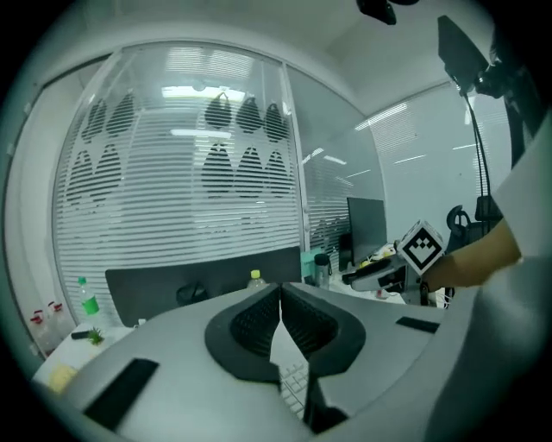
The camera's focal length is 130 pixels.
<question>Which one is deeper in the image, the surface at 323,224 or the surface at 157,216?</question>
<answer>the surface at 323,224</answer>
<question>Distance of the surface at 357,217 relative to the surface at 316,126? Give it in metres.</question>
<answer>about 0.668 metres</answer>
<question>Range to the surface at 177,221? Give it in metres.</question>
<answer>about 0.426 metres</answer>
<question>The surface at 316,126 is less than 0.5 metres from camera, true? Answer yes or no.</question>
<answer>no</answer>
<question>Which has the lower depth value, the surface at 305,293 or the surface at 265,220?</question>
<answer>the surface at 305,293</answer>
